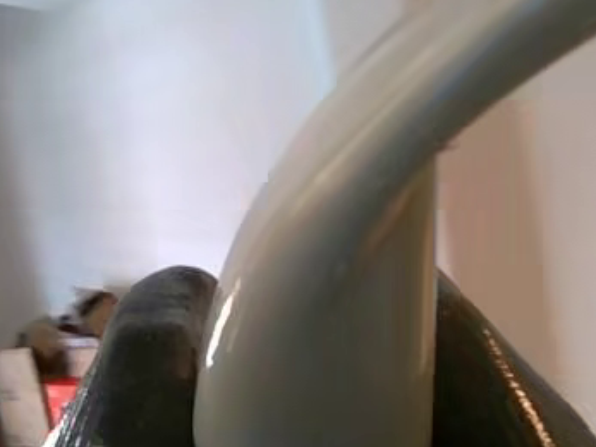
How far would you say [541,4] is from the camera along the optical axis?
0.213ft

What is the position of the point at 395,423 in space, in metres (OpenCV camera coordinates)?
(0.008, 0.016, 0.056)

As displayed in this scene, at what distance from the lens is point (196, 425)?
0.058 m

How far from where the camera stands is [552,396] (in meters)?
0.069

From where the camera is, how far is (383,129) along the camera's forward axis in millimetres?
66

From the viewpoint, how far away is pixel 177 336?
0.216 ft

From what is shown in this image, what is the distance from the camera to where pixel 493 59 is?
0.222ft

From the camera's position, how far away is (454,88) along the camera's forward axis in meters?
0.069

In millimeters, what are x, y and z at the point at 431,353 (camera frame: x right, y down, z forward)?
(11, 11, 58)

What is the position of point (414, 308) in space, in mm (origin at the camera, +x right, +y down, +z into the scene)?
(9, 7, 57)

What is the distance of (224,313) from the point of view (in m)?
0.057

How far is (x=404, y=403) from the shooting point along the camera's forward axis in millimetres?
56
